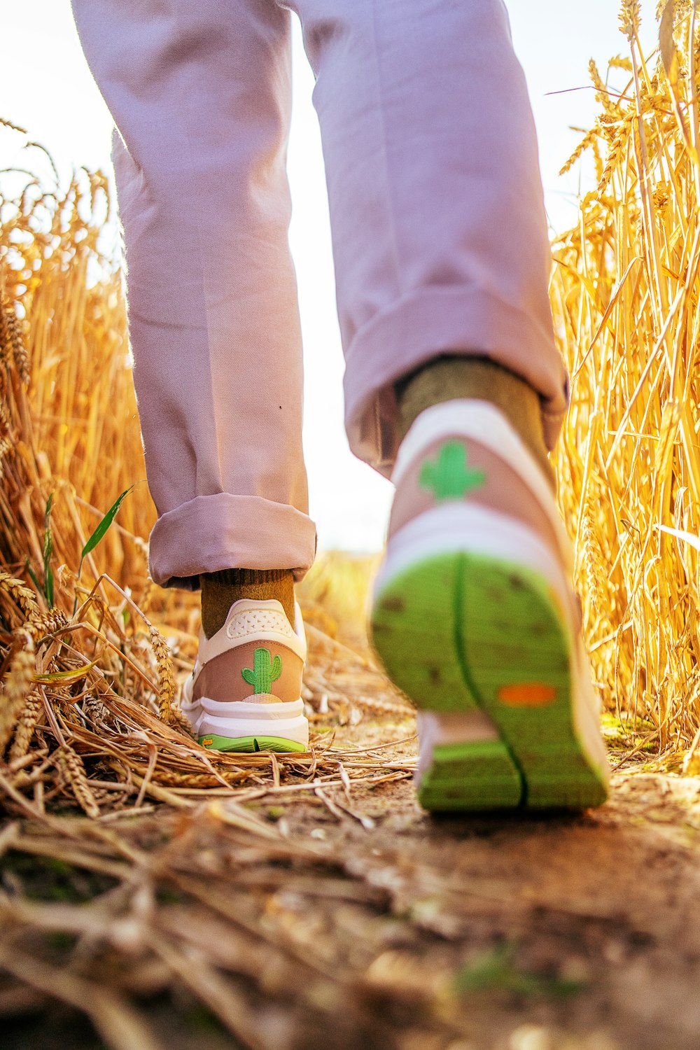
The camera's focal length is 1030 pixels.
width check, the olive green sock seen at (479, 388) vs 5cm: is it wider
yes
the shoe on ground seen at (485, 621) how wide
9.8cm
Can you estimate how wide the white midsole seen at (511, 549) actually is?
10.3cm
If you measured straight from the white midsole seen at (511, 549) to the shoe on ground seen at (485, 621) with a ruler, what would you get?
3.6cm
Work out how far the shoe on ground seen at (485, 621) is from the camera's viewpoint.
47.3cm
